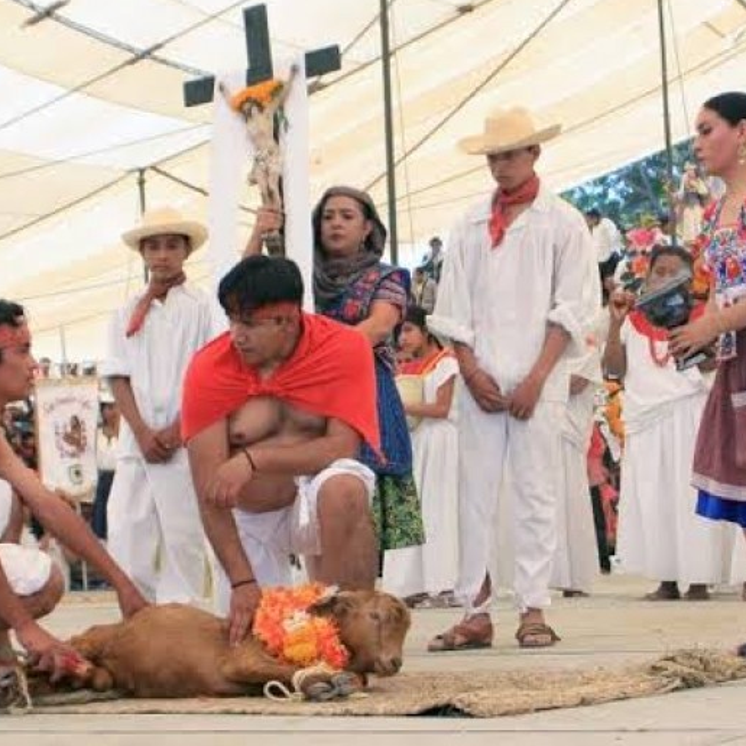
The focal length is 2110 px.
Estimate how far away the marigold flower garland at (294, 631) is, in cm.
521.5
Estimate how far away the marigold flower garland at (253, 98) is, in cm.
779.7
